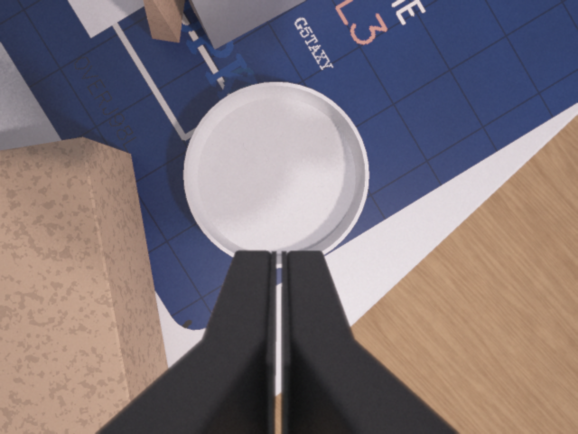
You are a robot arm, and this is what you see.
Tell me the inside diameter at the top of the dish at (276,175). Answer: 9.2cm
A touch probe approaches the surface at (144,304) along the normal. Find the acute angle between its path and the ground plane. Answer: 0°
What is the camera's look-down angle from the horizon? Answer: 88°
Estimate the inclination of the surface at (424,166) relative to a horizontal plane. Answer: 0°
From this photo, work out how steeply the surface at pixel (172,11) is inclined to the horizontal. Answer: 90°
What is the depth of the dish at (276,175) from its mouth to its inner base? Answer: 1.3cm
